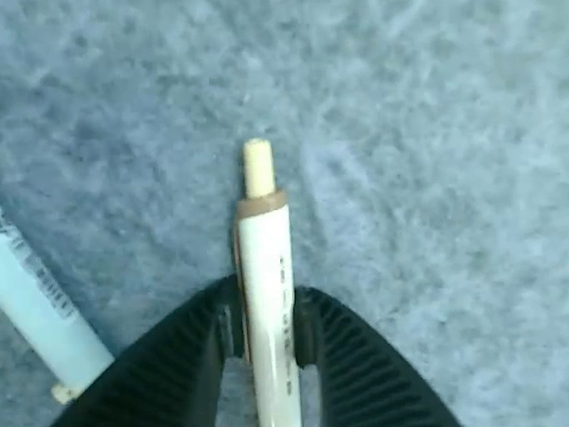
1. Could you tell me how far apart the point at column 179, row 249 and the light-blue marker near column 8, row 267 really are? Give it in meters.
approx. 0.036 meters
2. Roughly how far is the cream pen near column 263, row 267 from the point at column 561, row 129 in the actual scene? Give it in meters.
approx. 0.067 meters
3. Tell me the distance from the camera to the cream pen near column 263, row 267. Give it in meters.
approx. 0.107 meters
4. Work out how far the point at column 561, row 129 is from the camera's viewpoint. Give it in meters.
approx. 0.100 meters
